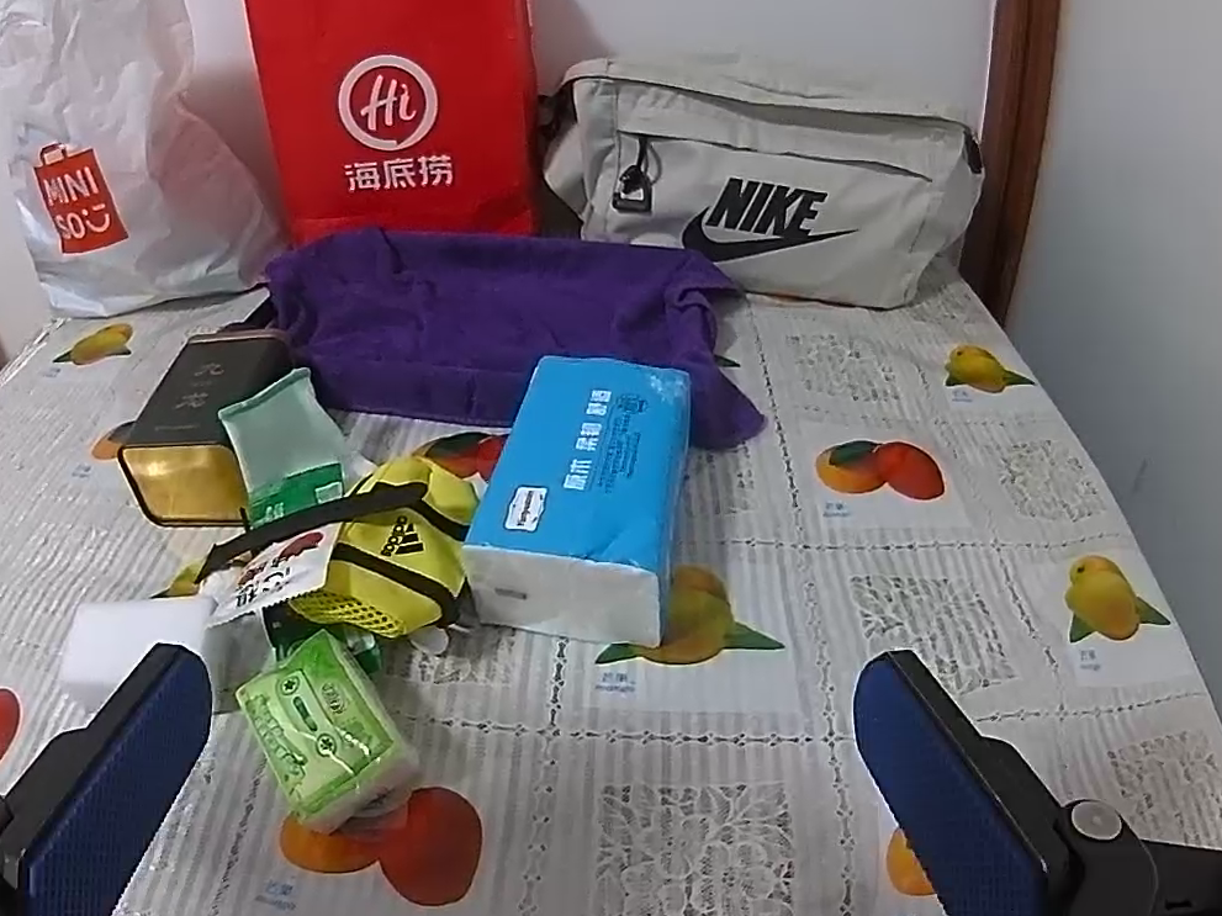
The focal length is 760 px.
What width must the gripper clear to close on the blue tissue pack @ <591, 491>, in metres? 0.089 metres wide.
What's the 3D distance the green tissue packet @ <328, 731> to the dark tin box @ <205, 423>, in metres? They're about 0.201 metres apart.
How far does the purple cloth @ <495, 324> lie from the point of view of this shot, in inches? Close to 22.7 inches.
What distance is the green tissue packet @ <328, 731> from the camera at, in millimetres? 278 millimetres, roughly.
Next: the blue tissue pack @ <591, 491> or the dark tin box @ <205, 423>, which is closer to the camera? The blue tissue pack is in front.
